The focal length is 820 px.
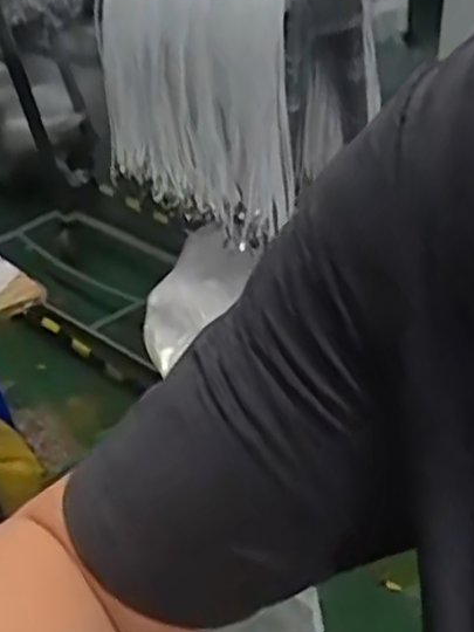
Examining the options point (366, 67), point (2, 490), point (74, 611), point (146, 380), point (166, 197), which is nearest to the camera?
point (74, 611)

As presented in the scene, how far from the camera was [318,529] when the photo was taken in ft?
0.94

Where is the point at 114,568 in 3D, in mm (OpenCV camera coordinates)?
(-46, 93, 299)

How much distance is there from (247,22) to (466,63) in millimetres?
1162

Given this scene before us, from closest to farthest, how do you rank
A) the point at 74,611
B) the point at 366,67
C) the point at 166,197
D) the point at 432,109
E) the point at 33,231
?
the point at 432,109
the point at 74,611
the point at 366,67
the point at 166,197
the point at 33,231

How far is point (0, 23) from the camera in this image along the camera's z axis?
2.70 meters

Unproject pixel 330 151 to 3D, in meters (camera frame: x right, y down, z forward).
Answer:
(0.168, -0.293, 1.503)

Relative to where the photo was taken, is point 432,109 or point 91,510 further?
point 91,510

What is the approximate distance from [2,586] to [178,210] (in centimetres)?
131.0

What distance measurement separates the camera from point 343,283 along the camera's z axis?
26.4cm

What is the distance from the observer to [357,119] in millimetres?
1523

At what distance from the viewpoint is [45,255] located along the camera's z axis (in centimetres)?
255.4

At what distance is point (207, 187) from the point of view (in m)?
1.52

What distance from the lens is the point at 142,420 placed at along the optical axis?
32.4 centimetres

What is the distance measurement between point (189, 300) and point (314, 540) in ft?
4.36

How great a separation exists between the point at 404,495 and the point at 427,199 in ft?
0.31

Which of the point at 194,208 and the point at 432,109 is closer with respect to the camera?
the point at 432,109

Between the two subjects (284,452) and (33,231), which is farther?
(33,231)

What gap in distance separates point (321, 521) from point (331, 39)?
1.22m

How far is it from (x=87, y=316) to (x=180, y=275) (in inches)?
35.58

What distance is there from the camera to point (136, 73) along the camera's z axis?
1519 mm

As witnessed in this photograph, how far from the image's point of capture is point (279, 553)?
29.0 centimetres

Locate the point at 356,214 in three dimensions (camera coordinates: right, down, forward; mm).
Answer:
(38, -32, 265)
